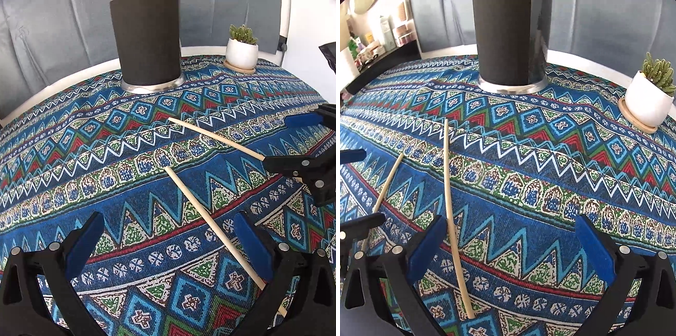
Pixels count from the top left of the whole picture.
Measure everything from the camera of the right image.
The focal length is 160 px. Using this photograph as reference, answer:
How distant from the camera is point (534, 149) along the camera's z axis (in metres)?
0.15

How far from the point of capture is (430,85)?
24.1 centimetres

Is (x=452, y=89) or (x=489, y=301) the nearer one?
(x=489, y=301)

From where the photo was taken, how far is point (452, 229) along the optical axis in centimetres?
11.1

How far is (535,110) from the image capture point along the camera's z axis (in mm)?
186

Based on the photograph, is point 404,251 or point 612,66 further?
point 612,66

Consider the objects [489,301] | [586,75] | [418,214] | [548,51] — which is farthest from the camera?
[548,51]

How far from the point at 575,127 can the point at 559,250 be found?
13.2 cm

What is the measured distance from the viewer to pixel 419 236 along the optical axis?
0.07m

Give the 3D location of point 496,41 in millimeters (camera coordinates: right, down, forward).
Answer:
(-15, -158, 153)

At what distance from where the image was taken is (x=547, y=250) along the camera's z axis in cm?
10.2

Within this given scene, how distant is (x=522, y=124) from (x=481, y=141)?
5.1 centimetres

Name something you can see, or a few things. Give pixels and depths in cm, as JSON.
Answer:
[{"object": "longer chopstick", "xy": [449, 207], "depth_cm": 12.0}]

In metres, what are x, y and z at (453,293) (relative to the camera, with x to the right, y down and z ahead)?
(-0.040, 0.091, 0.084)

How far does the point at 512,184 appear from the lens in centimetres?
13.2

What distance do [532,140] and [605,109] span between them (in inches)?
5.29

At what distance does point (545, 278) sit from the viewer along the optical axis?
91mm

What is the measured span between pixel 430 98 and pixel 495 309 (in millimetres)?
276
